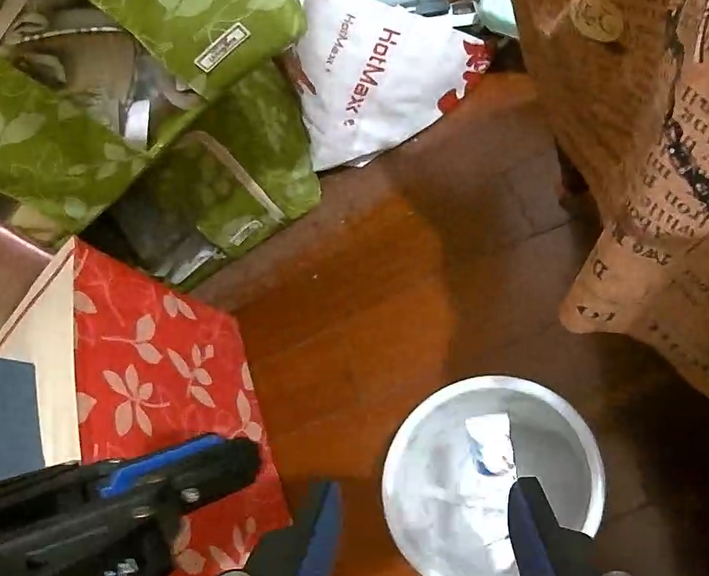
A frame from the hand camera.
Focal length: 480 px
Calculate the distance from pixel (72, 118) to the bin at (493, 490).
Approximately 625 mm.

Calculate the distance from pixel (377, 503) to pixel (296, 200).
Approximately 481 mm.

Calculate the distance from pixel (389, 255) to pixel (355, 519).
Approximately 372 mm.

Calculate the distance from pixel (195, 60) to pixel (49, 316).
Approximately 325 mm.

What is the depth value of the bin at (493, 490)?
Approximately 487 mm.

